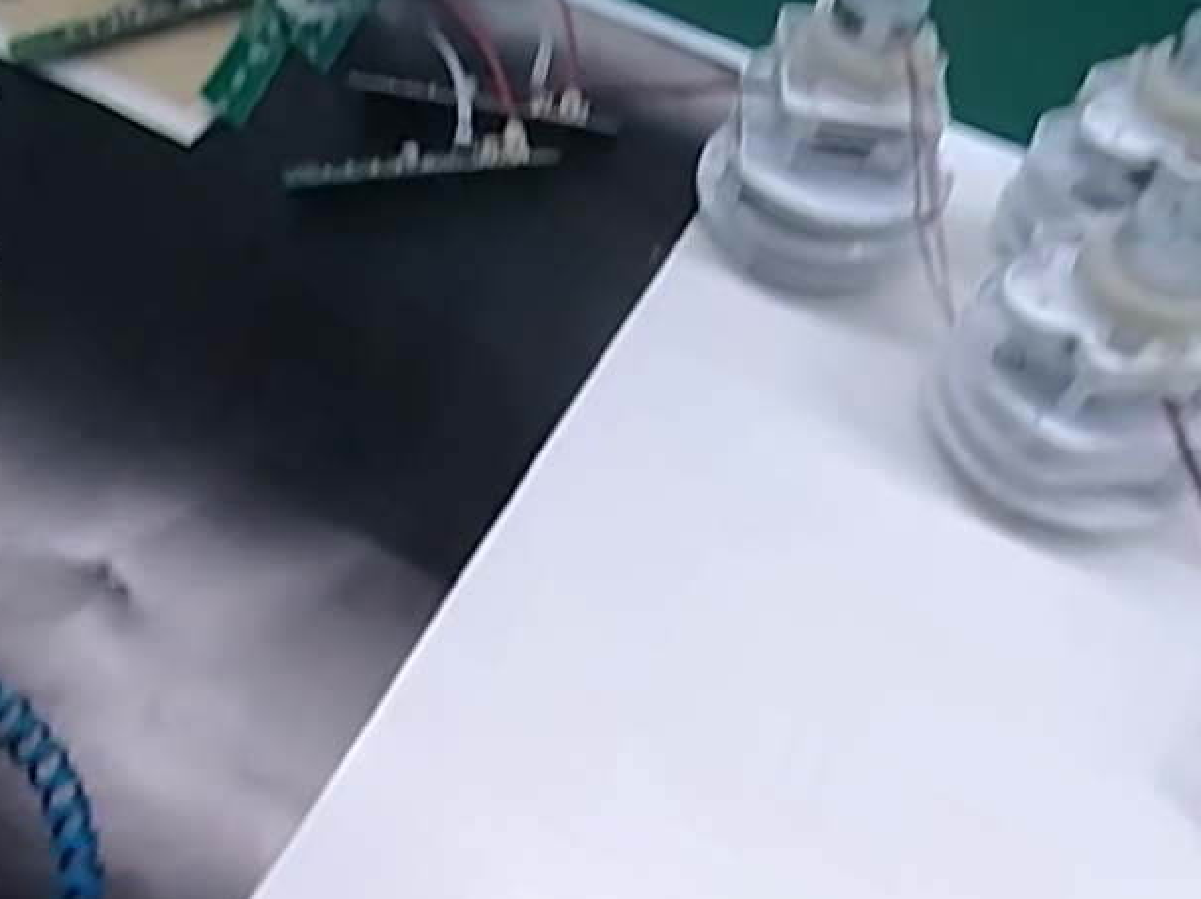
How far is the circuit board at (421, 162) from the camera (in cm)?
38.9
